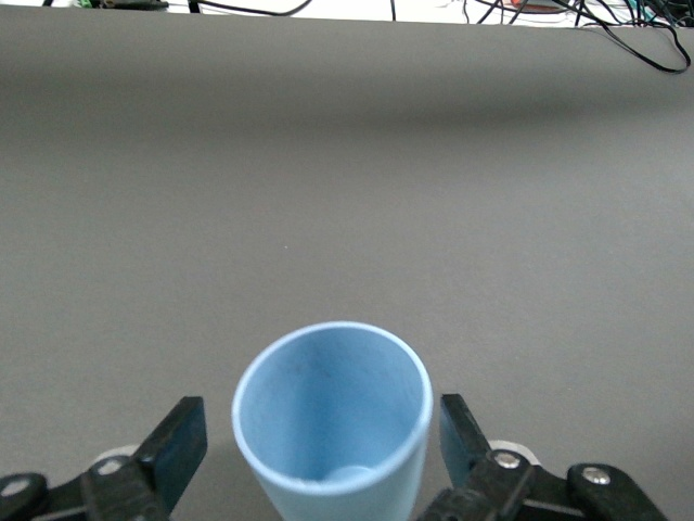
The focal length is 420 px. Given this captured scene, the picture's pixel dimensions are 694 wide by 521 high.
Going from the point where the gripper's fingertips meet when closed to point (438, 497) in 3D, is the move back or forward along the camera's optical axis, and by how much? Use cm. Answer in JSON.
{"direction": "back", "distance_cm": 7.7}

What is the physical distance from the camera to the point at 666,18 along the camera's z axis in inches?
28.34

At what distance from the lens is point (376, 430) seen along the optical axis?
0.687 ft

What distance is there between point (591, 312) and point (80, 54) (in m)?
0.512

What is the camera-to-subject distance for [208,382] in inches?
10.18

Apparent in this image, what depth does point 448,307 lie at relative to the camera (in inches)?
12.63

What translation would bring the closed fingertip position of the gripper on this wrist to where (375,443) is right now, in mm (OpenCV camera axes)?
(23, 29, 50)

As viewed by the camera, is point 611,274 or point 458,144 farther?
point 458,144

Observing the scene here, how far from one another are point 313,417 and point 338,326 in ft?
0.173

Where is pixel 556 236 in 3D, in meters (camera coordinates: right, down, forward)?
(0.190, -0.027, 0.384)

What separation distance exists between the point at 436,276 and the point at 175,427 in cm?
24.3

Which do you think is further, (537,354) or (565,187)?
(565,187)

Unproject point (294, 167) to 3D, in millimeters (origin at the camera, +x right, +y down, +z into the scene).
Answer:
(-49, -85, 367)

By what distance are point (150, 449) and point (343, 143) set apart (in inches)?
12.87

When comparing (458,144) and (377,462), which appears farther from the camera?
(458,144)

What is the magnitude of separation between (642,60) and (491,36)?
24.4 cm

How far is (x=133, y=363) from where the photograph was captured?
0.256 metres

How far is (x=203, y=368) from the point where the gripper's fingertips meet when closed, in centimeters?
12.8

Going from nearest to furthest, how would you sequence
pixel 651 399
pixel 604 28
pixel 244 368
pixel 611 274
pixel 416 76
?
pixel 244 368 < pixel 651 399 < pixel 611 274 < pixel 416 76 < pixel 604 28

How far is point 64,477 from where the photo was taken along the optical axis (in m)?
0.220

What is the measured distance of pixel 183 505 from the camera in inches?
8.77

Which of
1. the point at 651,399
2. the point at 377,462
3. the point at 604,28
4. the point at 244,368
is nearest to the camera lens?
the point at 377,462

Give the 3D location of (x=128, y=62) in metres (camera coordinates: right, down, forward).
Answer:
(-0.212, -0.193, 0.397)

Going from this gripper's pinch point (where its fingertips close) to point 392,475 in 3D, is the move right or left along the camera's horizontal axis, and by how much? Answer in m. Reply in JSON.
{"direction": "right", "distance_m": 0.026}

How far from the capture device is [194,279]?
0.293 metres

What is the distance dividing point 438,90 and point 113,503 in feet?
1.566

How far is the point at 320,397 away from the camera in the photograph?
20.1 centimetres
